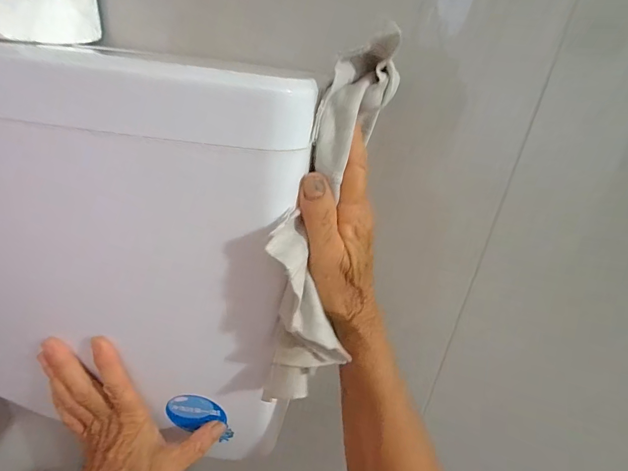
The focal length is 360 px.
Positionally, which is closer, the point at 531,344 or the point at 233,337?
the point at 233,337

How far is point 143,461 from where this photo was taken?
29.3cm

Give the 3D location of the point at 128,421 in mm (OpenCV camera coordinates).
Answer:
(-151, 151, 296)

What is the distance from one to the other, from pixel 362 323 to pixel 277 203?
0.336 feet

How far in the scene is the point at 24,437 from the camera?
61.4 centimetres

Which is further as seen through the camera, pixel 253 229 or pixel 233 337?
pixel 233 337

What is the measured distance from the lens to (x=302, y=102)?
0.21 m

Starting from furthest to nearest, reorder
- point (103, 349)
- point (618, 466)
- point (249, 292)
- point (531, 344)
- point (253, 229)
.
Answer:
1. point (531, 344)
2. point (618, 466)
3. point (103, 349)
4. point (249, 292)
5. point (253, 229)

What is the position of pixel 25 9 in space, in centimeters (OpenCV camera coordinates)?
(-18.9, -14.9, 23.9)

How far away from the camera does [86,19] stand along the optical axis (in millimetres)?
282

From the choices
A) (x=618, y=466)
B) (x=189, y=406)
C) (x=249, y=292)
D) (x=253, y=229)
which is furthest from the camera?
(x=618, y=466)

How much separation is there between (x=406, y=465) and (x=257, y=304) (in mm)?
150

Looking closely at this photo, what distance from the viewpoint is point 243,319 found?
263 millimetres

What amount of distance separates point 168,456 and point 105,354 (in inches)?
3.93

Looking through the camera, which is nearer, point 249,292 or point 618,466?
point 249,292

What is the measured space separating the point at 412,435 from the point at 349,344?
0.08 m

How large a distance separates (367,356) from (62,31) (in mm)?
321

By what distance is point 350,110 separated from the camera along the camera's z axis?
0.22 m

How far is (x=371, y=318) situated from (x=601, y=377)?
1.739 feet

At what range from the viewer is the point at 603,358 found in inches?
22.10

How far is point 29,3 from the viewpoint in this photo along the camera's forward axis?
24.0cm

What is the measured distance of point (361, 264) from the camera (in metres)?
0.24

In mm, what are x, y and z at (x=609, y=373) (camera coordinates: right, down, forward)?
(448, 208, 551)
